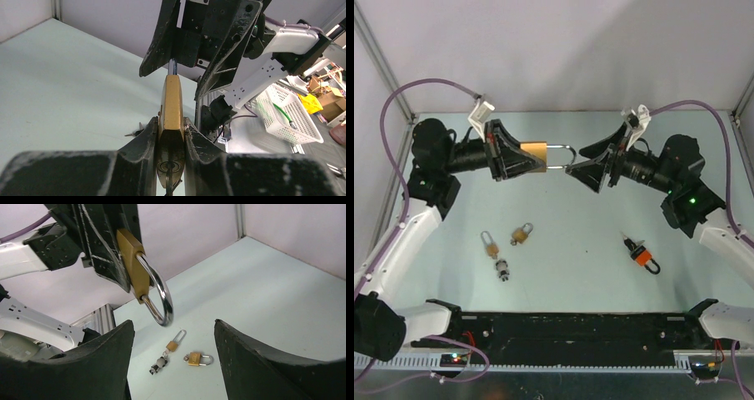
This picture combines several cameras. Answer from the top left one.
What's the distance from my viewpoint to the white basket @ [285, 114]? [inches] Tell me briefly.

The camera is separated from the white basket @ [285, 114] by 38.5 inches.

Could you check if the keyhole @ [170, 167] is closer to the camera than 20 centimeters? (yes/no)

yes

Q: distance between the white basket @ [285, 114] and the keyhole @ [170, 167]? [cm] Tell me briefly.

Straight-line distance, the white basket @ [285, 114] to the keyhole @ [170, 167]: 107.7 centimeters.

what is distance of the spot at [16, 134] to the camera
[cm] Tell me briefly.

The z-distance from the camera to the spot at [16, 134] is 41.5 centimeters.

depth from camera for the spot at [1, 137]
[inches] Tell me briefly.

The distance between the lens and the spot at [1, 137] is 15.8 inches.

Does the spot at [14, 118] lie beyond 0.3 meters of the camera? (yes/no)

yes

